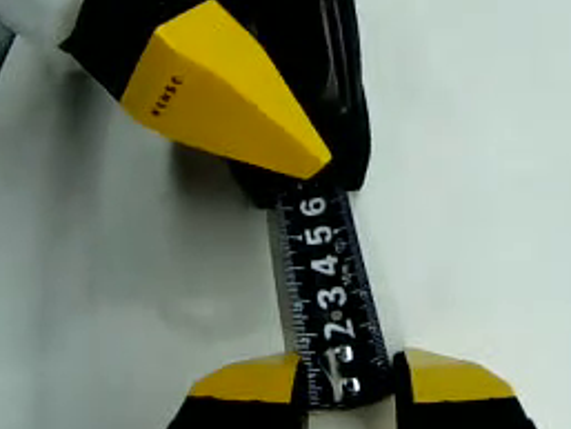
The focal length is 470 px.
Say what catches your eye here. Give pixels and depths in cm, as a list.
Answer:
- case [305,43]: 11.5 cm

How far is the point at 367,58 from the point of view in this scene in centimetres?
18.4

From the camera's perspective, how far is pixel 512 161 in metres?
0.153

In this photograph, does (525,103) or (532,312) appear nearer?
(532,312)

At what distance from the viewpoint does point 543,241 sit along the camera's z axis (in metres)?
0.139

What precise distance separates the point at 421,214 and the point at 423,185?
1.1cm

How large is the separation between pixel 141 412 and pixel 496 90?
0.173 m

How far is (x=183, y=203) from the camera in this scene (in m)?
0.165

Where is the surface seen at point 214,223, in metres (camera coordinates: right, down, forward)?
(-0.024, 0.003, 0.160)

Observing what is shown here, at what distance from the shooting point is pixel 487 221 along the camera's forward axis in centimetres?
14.5

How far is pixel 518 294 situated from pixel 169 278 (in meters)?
0.111

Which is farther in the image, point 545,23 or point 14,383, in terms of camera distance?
point 545,23

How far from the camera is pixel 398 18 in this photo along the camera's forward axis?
0.193 m

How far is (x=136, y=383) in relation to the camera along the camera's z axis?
13.8cm

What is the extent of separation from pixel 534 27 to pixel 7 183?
0.810ft

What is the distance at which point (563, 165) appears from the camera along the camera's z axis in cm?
14.9

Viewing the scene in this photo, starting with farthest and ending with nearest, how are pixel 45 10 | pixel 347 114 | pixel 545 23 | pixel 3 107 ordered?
1. pixel 3 107
2. pixel 545 23
3. pixel 347 114
4. pixel 45 10

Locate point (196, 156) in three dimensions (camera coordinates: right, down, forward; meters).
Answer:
(-0.033, -0.021, 0.174)
